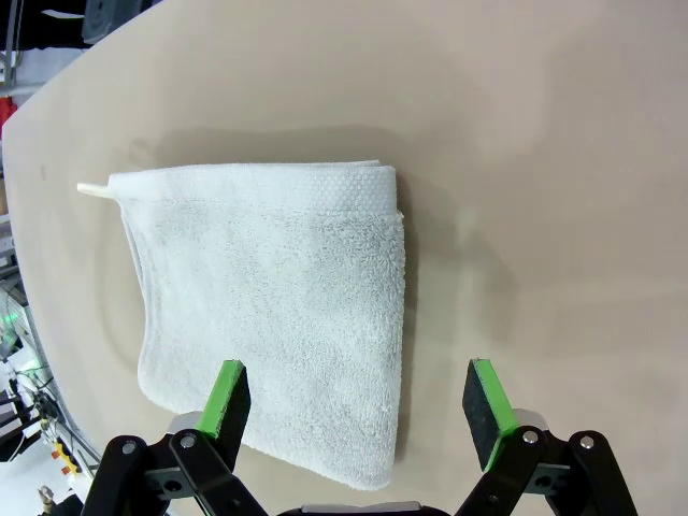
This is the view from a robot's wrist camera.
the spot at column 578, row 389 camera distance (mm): 146
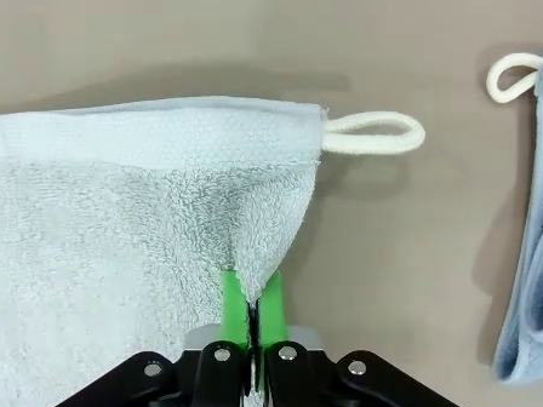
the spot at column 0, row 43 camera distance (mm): 148
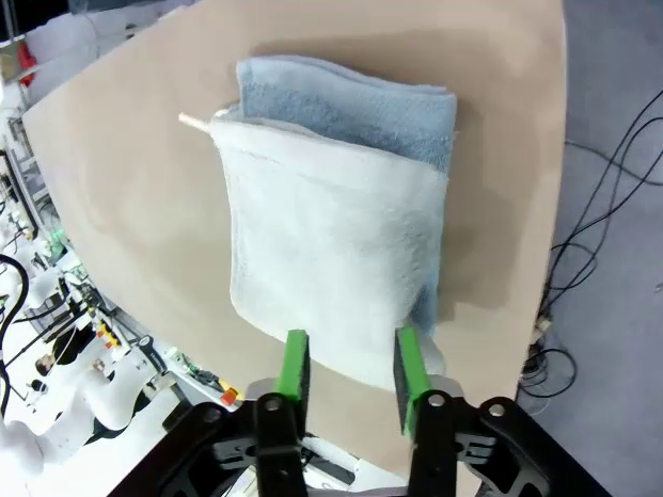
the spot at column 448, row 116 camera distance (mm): 171
